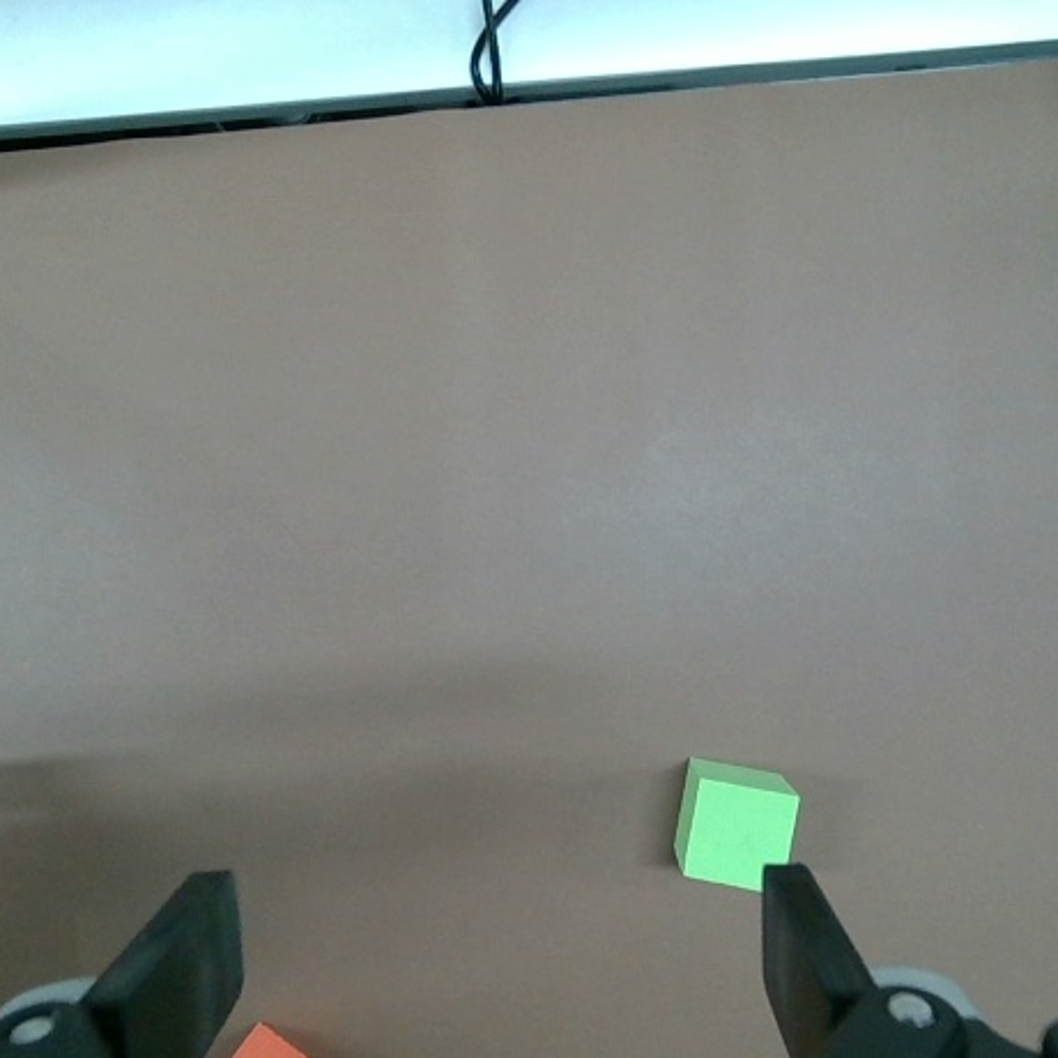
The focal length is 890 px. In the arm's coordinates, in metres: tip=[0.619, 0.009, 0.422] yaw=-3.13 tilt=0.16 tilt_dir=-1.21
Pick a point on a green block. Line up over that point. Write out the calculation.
Green block: pixel (737, 810)
Going straight down, the gripper lands at: (576, 669)
Offset right in the picture ≈ 0.096 m
Offset up in the picture ≈ -0.080 m
Picture right, in the arm's axes = (cos(yaw), sin(yaw)) = (cos(-3.13), sin(-3.13)) = (-1.000, -0.012)
Picture up, in the arm's axes = (-sin(yaw), cos(yaw)) = (0.012, -1.000)
Move = offset right × picture right + offset up × picture up = 0.096 × (-1.000, -0.012) + (-0.080) × (0.012, -1.000) = (-0.097, 0.079) m
Goal = tip + move = (0.619, 0.009) + (-0.097, 0.079) = (0.522, 0.088) m
Distance to move = √((-0.097)² + 0.079²) = 0.125 m
Lined up before moving (within 0.02 m)? 0.125 ≥ 0.02, so no
